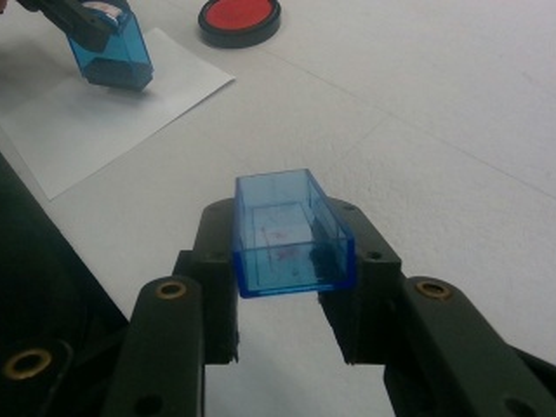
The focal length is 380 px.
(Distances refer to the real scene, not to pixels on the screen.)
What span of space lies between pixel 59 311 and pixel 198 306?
0.584 ft

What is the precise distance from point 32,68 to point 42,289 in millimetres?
207

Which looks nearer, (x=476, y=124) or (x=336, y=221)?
(x=336, y=221)

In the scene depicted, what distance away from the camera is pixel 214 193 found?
0.222 m

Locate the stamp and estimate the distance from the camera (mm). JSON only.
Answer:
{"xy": [112, 52], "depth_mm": 241}

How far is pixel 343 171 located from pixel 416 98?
0.263 ft

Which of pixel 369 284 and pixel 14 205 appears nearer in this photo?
pixel 369 284

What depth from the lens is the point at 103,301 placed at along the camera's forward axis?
19.5 cm

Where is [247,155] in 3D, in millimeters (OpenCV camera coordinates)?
(-20, -33, 238)

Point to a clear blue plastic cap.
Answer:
(292, 235)

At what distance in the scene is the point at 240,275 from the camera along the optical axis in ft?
0.256

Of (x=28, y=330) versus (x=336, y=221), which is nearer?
(x=336, y=221)

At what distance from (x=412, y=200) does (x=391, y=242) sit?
0.030 meters

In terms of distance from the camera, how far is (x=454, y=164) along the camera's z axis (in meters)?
0.226

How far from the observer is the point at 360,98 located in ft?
0.857

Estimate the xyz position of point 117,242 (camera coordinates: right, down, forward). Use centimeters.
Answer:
(-9.1, 1.9, 20.7)

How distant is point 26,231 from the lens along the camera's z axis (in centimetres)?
23.5

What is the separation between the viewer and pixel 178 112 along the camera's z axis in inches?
10.37

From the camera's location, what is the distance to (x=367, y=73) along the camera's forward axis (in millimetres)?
275
